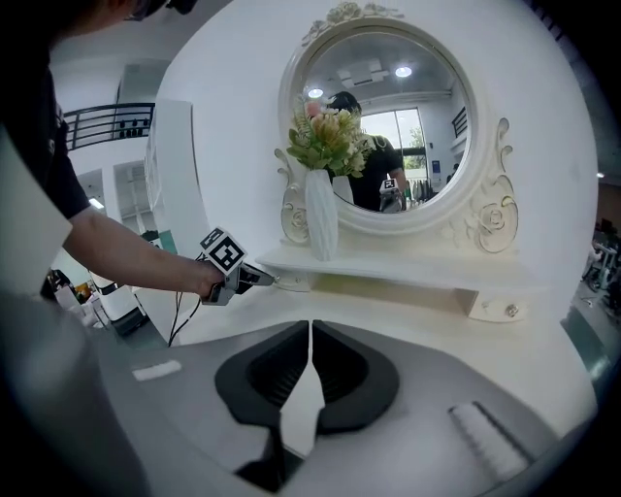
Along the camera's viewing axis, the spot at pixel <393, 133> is 279 mm out.
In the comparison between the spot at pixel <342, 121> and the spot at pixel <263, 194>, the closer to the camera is the spot at pixel <342, 121>.
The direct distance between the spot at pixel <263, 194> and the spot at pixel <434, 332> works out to 650 mm.
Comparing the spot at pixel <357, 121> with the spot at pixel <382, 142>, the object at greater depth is the spot at pixel <382, 142>.
